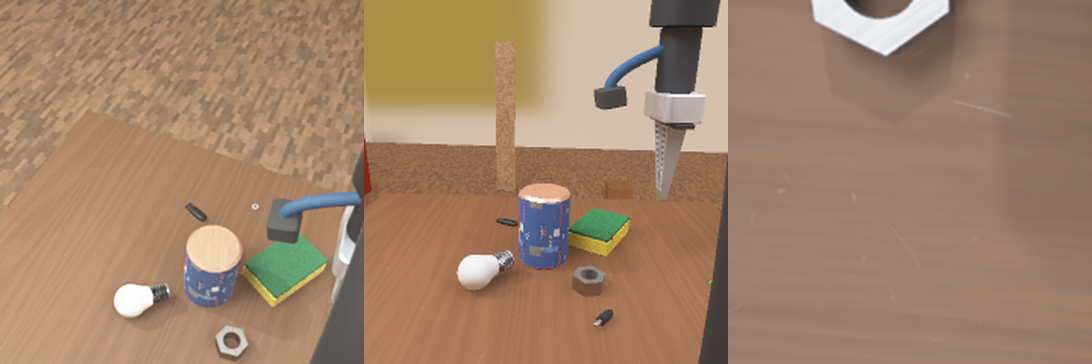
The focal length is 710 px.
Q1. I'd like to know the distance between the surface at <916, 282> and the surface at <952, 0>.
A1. 93 millimeters

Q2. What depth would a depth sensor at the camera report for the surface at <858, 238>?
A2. 245 millimeters

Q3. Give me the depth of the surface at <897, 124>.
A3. 236 millimeters

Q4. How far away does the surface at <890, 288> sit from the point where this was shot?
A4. 246 millimeters

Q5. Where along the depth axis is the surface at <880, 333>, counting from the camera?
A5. 249 millimeters

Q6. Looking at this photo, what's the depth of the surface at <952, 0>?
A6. 220 millimeters

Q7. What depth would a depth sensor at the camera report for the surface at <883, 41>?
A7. 212 millimeters

